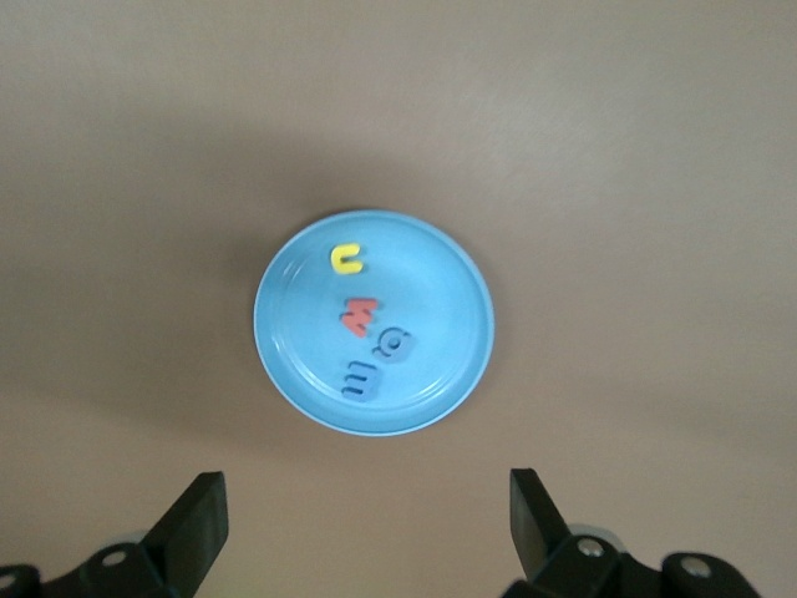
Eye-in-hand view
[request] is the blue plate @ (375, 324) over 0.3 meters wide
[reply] No
